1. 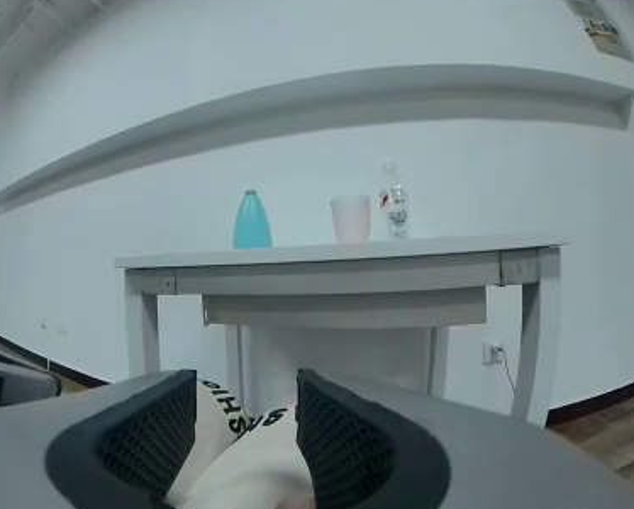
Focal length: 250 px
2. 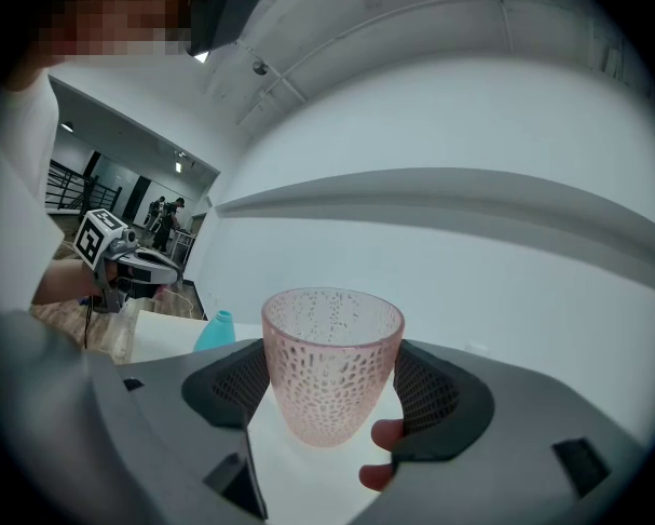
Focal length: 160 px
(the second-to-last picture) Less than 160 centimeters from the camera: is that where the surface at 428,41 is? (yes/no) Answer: yes
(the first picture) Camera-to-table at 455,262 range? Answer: 38.8 centimeters
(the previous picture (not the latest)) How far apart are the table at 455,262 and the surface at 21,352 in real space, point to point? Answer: 280.7 centimeters
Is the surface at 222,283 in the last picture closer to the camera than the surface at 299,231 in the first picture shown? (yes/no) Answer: no
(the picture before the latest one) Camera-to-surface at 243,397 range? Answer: 94.2 centimeters
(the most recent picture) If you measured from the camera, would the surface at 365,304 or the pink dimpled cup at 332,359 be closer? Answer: the pink dimpled cup at 332,359
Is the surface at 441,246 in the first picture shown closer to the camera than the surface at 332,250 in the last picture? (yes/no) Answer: yes
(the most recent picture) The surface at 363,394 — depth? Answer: 6.7 centimeters
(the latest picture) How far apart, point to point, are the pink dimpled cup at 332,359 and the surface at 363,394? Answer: 3.3 centimeters
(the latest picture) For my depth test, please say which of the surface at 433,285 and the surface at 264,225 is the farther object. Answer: the surface at 264,225
